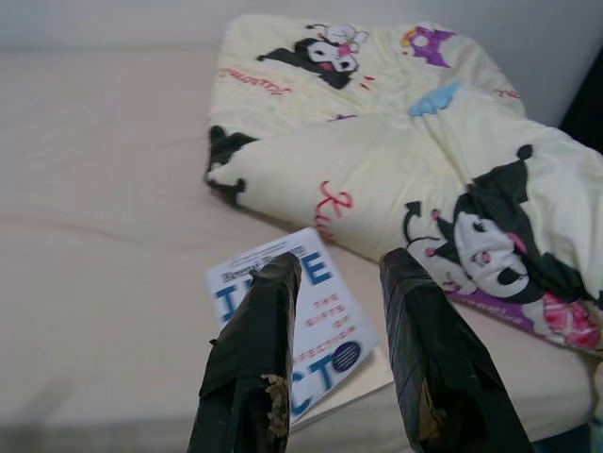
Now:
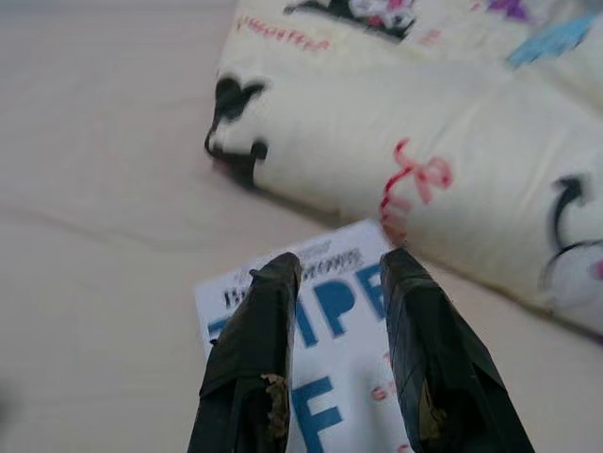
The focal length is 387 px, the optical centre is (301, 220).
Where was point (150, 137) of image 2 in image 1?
[163, 169]
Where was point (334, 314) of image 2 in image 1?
hidden
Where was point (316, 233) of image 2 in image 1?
[278, 235]
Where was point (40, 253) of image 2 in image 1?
[104, 254]
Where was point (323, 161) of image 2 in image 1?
[280, 192]
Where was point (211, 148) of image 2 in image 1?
[209, 180]
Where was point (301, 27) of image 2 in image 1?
[270, 75]
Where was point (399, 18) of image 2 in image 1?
[346, 63]
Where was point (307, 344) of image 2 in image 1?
hidden
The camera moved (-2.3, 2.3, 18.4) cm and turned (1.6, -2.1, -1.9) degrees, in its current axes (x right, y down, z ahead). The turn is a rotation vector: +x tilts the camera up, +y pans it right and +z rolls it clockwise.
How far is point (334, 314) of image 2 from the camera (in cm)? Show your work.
Match in image 1: hidden, so can't triangulate
Depth ~ 24.3 cm
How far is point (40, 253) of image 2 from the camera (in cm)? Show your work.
Match in image 1: (104, 254)
Lens distortion: small
With the camera's turn undone = (104, 254) rotated by (-1.6, 2.1, 1.9) degrees = (120, 258)
Parallax in x = 120 - 40 = 80 px
Pixels from centre = 120 - 301 = -181 px
Depth = (focal length * move right - pixels from centre * move ahead) / parallax = (387 * (-2.3) - (-181) * 18.4) / 80 = (-890.1 - (-3330.4)) / 80 = 2440.3 / 80 = 30.5 cm
